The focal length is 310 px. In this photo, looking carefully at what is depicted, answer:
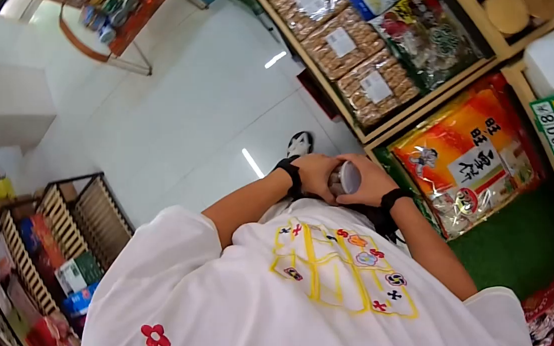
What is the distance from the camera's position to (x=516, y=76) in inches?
16.50

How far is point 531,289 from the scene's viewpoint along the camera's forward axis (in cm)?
82.5

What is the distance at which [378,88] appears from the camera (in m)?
0.837

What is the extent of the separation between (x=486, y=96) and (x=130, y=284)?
91.9 cm

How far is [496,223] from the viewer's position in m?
1.041

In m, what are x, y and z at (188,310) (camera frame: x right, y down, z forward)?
(-0.074, 0.108, 0.222)

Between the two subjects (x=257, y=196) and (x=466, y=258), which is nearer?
(x=257, y=196)

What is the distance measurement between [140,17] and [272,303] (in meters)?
1.449

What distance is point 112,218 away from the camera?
183.9 centimetres

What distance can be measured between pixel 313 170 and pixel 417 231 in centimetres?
24.6

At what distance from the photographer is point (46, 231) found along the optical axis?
141.1 centimetres

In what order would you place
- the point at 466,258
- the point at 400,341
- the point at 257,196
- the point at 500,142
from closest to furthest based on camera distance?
the point at 400,341
the point at 257,196
the point at 500,142
the point at 466,258

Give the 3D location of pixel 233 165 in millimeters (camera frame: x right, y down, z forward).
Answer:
(-252, -42, 1759)

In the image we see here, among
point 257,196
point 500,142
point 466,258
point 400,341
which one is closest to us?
point 400,341

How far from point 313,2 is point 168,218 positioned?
0.768m

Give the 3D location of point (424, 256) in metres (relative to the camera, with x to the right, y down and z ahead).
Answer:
(0.258, 0.151, 0.490)

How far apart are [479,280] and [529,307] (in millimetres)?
263

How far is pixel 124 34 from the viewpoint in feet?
4.081

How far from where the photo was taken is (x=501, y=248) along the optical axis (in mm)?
926

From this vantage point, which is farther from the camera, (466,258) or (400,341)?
(466,258)

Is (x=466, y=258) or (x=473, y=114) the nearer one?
(x=473, y=114)

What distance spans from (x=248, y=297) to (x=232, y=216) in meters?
0.270

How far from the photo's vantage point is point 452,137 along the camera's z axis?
0.740m
